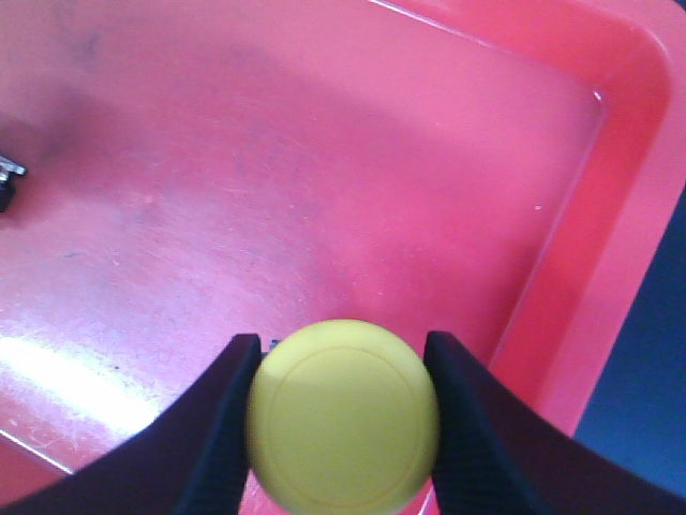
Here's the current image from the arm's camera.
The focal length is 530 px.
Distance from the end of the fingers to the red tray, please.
About 12.0 centimetres.

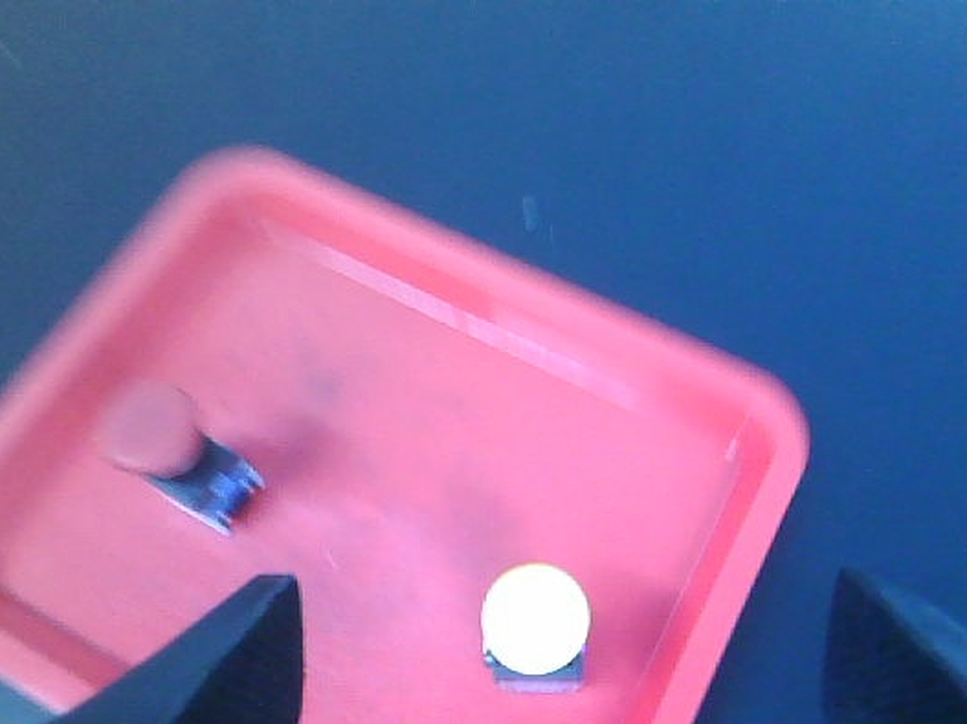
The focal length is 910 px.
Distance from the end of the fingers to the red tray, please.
About 34.4 centimetres.

